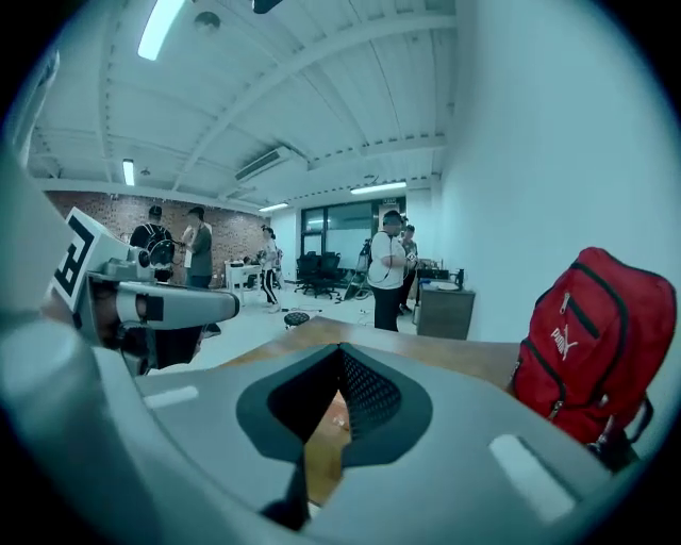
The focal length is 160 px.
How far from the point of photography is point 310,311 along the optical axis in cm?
278.3

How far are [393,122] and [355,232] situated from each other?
113.20 inches

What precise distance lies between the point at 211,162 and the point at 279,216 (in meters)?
2.866

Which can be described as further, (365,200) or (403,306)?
(365,200)

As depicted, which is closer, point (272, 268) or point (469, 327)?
point (469, 327)

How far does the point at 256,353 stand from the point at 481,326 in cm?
140.4

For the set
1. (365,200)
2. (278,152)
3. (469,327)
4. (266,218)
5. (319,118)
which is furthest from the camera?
(266,218)

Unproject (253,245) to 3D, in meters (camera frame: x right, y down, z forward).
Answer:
(-3.061, -0.794, 5.119)

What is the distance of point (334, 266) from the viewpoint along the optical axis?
154.67 inches

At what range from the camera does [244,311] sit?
273.2cm

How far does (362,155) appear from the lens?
2362 millimetres

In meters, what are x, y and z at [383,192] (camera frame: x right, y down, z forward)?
(1.036, -1.927, 3.783)

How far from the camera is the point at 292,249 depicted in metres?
4.975

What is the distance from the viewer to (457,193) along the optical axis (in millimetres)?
1688

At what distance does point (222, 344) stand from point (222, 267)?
3547 millimetres

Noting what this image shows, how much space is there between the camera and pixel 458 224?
1726 millimetres

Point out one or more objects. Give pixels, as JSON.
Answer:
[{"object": "backpack", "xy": [590, 340]}]

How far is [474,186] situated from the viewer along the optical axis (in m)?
1.111
